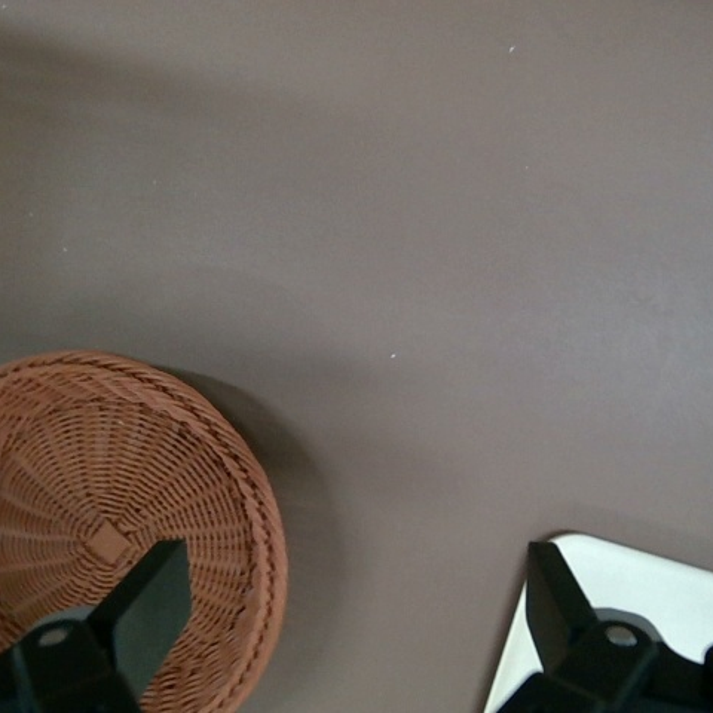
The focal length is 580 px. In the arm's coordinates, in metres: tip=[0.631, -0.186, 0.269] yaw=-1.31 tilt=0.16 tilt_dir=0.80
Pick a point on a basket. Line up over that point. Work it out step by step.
Basket: at (61, 507)
Spot straight below the gripper: (417, 425)
Offset right in the picture ≈ -0.271 m
Offset up in the picture ≈ -0.060 m
Picture right, in the arm's axes = (cos(yaw), sin(yaw)) = (cos(-1.31), sin(-1.31)) = (0.258, -0.966)
Picture up, in the arm's axes = (-sin(yaw), cos(yaw)) = (0.966, 0.258)
Move = offset right × picture right + offset up × picture up = -0.271 × (0.258, -0.966) + (-0.060) × (0.966, 0.258) = (-0.128, 0.246) m
Goal = tip + move = (0.631, -0.186) + (-0.128, 0.246) = (0.503, 0.060) m
Distance to move = √((-0.128)² + 0.246²) = 0.277 m
Already lined up (within 0.02 m)? 0.277 ≥ 0.02, so no
